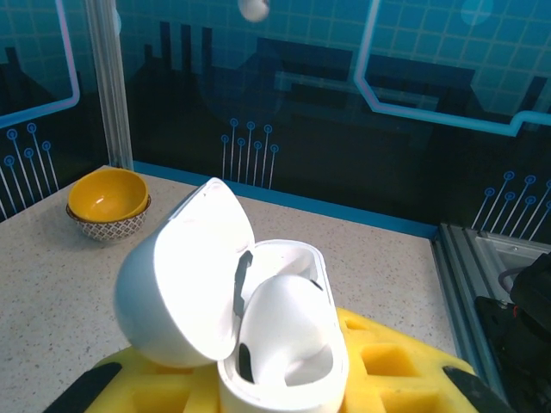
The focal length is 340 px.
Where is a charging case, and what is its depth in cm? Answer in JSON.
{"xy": [175, 284], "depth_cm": 5.0}
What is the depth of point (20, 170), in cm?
56.4
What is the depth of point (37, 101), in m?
0.567
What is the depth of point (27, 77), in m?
0.540
